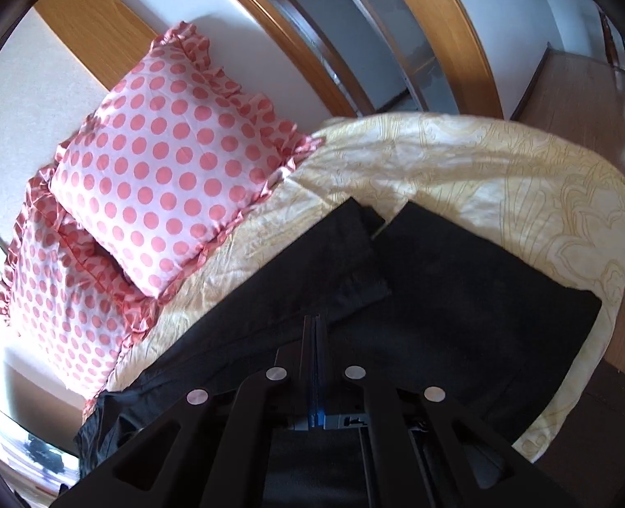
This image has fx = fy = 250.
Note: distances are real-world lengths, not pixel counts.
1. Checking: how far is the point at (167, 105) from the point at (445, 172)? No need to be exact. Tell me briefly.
Estimated: 0.41m.
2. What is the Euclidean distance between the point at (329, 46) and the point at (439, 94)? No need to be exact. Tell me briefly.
Estimated: 1.16m.
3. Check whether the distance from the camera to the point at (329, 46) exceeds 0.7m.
yes
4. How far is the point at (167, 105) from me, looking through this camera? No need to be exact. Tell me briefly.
I'd say 0.31m.
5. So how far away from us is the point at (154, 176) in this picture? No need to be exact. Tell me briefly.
The camera is 0.33m from the point at (154, 176).
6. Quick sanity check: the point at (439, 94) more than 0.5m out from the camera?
yes
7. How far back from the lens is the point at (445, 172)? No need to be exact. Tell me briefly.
Approximately 0.20m.
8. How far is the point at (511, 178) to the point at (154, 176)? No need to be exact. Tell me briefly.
Around 0.45m, point to point.
